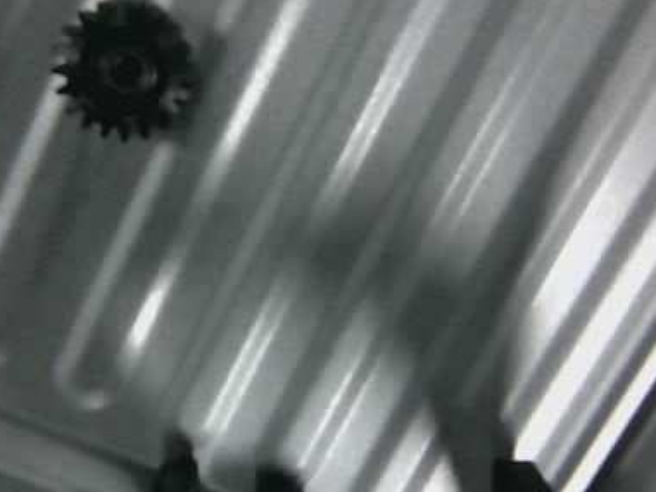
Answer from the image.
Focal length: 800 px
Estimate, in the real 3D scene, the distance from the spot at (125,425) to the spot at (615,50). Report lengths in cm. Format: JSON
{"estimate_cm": 10.8}
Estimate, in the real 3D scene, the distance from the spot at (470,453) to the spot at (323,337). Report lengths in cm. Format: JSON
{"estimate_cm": 3.7}
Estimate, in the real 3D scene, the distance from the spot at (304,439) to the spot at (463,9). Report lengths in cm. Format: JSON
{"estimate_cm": 8.2}
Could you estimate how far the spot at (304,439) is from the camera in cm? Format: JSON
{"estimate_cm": 15.1}
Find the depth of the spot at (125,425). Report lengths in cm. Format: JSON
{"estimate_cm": 14.7}
